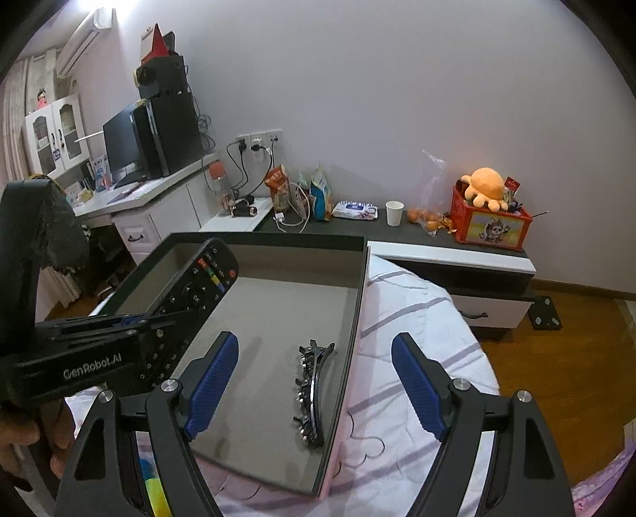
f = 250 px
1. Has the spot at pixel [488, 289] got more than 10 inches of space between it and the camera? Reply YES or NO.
YES.
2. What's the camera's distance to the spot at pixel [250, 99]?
35.3 inches.
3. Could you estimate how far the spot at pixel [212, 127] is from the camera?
40.3 inches.
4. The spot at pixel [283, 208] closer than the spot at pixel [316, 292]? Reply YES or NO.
NO.
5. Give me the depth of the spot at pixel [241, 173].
44.8 inches.
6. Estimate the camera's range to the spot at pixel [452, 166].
33.6 inches.
